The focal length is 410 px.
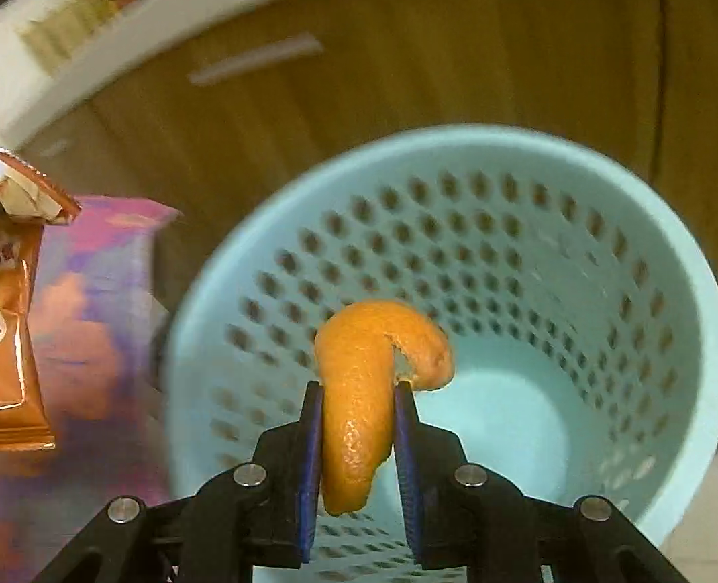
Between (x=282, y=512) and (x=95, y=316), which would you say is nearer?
(x=282, y=512)

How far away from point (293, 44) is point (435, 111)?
11.7 cm

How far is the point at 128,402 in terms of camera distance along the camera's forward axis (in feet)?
0.544

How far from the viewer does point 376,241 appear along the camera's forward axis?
29.6 centimetres

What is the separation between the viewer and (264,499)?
2.86 inches

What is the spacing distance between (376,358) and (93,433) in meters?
0.130

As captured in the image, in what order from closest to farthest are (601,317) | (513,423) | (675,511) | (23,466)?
(675,511) → (23,466) → (601,317) → (513,423)

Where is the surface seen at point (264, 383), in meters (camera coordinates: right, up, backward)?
(-0.061, -0.059, -0.259)

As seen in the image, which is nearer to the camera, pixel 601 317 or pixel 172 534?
pixel 172 534

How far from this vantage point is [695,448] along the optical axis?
9.5 cm

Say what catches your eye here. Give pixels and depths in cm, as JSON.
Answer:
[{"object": "basket", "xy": [691, 331], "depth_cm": 12.5}, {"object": "curled orange peel", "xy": [362, 391], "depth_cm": 10.9}]

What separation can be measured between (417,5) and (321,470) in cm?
26.0

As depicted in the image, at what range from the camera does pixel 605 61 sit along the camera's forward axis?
0.193 meters

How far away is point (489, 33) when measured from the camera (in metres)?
0.215

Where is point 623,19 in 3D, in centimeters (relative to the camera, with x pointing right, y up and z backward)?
(15.3, 15.9, -16.4)

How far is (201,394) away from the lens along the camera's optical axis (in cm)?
20.4

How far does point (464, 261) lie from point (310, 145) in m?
0.175

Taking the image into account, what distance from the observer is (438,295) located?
1.115ft
